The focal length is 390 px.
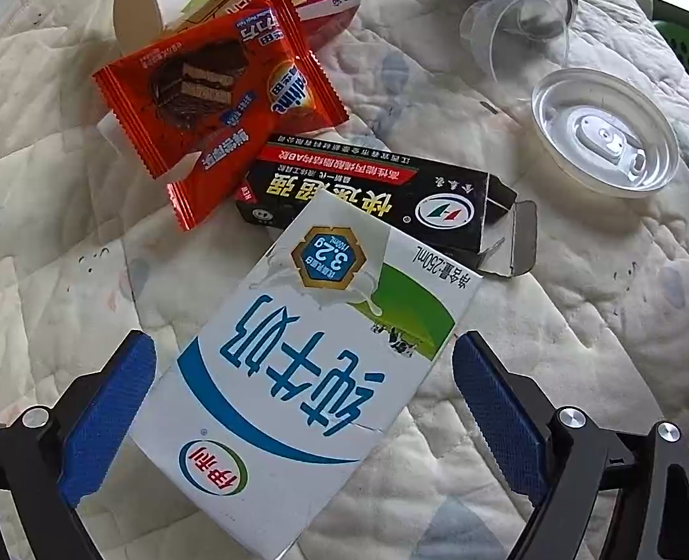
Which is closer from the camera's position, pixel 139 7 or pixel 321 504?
pixel 321 504

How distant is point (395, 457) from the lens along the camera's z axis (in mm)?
136

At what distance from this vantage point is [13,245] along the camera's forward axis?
0.169 metres

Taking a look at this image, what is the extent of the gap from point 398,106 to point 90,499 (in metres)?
0.260

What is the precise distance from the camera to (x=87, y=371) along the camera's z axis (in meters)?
0.156

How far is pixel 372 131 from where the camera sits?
0.201 m

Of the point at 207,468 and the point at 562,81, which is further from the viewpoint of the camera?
the point at 562,81

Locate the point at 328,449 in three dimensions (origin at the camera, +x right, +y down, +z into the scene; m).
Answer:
(-0.003, 0.047, 0.101)

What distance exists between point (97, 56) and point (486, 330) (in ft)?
0.978

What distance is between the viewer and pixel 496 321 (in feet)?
0.501

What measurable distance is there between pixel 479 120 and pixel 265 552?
0.718 feet

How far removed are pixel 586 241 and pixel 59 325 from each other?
0.267m

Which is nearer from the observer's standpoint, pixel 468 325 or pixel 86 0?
pixel 468 325

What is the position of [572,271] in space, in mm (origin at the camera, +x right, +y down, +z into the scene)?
(104, -1, 157)

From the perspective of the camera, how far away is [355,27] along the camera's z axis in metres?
0.248

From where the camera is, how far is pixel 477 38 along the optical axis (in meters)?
0.183

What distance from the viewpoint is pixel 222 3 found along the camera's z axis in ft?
0.549
